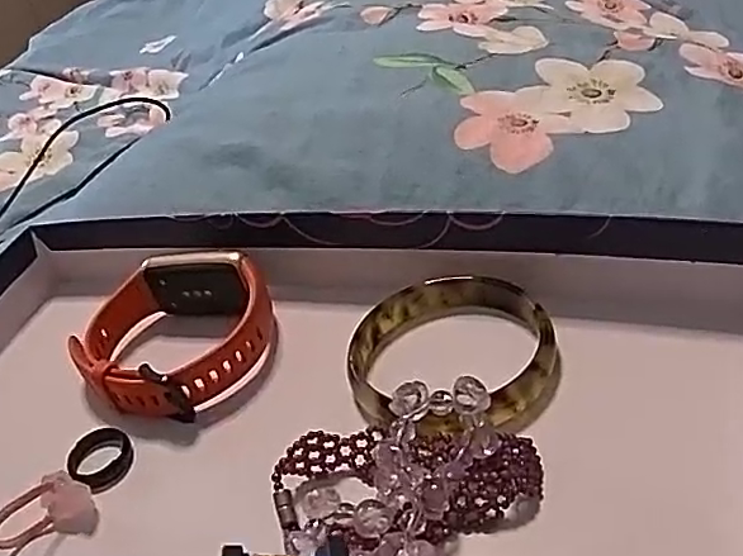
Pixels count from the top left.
- Suppose the image is cut in two down the middle and only the left piece is saved. Is the orange smartwatch in the saved piece?
- yes
- Would panning the wrist camera slightly right bring the orange smartwatch nearer the image centre?
- no
